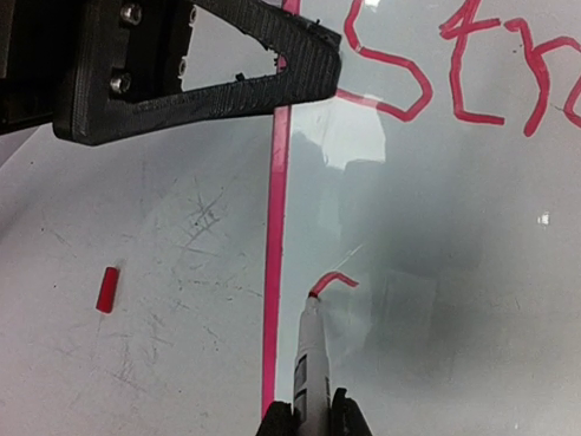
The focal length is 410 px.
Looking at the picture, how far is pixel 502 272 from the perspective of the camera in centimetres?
12.9

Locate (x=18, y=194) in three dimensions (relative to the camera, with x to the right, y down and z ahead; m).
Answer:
(-0.341, -0.028, 0.432)

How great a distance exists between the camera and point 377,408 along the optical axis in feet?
0.550

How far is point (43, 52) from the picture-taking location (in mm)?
97

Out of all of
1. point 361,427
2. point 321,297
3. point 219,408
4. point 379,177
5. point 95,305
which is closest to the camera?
point 361,427

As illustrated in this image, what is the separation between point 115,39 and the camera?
0.105m

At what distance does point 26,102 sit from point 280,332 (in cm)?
12.5

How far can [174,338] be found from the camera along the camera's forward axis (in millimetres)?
303

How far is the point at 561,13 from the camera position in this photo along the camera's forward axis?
0.305ft

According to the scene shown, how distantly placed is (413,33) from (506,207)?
0.204 feet

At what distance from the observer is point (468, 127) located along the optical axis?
114 mm

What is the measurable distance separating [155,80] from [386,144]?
8.2 cm

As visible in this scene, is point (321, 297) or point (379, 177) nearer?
point (379, 177)

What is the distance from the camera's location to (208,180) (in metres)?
0.395

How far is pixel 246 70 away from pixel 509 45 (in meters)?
0.428

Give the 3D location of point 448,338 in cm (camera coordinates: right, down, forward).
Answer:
(6.1, 4.7, 14.6)

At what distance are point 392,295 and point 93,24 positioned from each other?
133mm

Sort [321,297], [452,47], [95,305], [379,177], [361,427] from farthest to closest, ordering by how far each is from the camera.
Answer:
[95,305] → [321,297] → [379,177] → [452,47] → [361,427]

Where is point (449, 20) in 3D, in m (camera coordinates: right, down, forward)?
(0.047, -0.059, 0.105)

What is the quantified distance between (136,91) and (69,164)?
0.394 metres

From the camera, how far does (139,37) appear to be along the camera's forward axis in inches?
4.42

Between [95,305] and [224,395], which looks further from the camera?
[95,305]

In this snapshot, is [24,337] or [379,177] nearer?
[379,177]
